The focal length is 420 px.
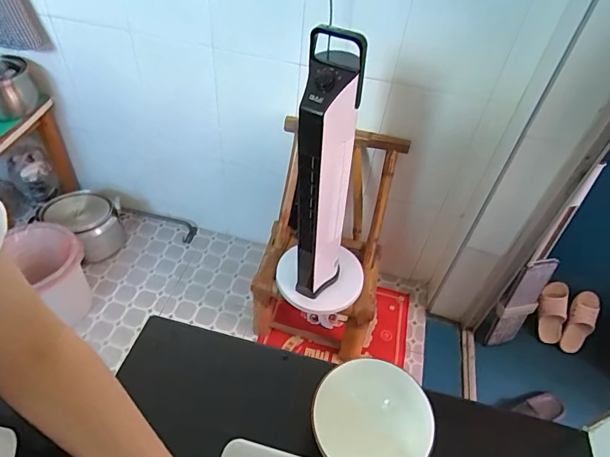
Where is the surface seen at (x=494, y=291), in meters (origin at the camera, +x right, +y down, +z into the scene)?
(0.605, 0.200, 1.344)

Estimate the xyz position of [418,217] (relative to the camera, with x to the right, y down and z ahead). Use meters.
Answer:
(0.393, -0.037, 1.461)

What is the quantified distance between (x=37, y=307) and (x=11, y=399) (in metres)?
0.077

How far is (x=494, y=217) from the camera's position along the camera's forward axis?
1.322 meters

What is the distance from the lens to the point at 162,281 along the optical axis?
1.536 metres

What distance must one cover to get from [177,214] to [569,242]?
4.579ft

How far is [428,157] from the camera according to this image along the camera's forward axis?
1.373m

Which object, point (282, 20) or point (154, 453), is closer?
point (154, 453)

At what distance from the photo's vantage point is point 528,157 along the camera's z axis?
1128 millimetres

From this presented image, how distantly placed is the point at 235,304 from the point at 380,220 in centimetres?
60.7

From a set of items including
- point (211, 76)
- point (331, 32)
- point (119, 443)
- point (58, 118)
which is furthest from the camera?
point (58, 118)

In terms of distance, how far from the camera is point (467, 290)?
1394 millimetres

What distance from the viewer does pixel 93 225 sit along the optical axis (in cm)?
144.7

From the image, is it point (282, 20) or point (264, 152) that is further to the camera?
point (264, 152)

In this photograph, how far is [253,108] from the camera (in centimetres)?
131.2

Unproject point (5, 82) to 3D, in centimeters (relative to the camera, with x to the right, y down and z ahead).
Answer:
(-87.2, -42.6, 122.8)

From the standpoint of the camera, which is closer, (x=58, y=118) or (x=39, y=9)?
(x=39, y=9)

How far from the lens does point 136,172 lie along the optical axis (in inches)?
61.49

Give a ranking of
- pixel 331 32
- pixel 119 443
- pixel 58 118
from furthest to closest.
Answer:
pixel 58 118
pixel 331 32
pixel 119 443

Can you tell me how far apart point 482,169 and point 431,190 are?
184mm

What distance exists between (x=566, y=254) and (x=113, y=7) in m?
1.555

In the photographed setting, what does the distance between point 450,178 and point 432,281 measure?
0.419m

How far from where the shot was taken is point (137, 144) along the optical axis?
4.862 ft
